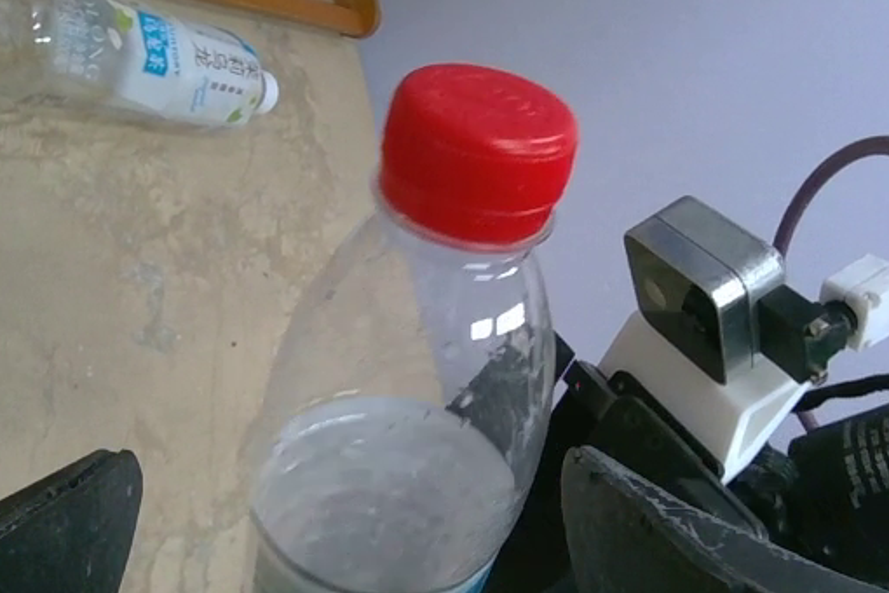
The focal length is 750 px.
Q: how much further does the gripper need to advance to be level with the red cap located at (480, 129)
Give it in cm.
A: 2.2 centimetres
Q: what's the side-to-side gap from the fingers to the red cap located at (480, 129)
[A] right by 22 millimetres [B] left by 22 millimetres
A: A
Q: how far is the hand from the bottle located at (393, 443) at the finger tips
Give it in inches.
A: 0.4 inches
